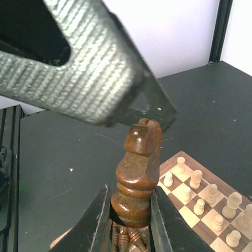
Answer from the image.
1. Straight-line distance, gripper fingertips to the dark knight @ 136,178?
Distance is 32 millimeters.
